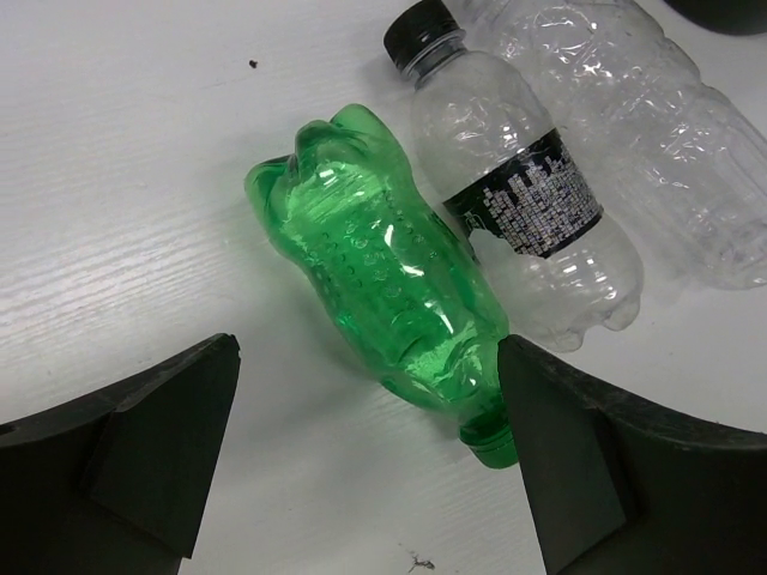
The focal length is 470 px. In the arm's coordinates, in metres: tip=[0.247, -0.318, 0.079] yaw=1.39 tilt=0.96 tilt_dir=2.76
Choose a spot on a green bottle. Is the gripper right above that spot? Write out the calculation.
Green bottle: pixel (384, 277)
Where the gripper would land: (348, 340)
Error right in the picture: about 0.010 m
Error up in the picture: about 0.023 m
Picture right, in the arm's axes = (cos(yaw), sin(yaw)) = (cos(1.39), sin(1.39)) = (0.180, 0.984)
Picture up, in the arm's axes = (-sin(yaw), cos(yaw)) = (-0.984, 0.180)
Move = error right * picture right + error up * picture up = 0.010 * (0.180, 0.984) + 0.023 * (-0.984, 0.180) = (-0.021, 0.014) m
Goal = tip + move = (0.247, -0.318) + (-0.021, 0.014) = (0.226, -0.304) m
Length of the move = sqrt((-0.021)^2 + 0.014^2) = 0.025 m
Lined up (within 0.02 m)? 0.025 >= 0.02, so no
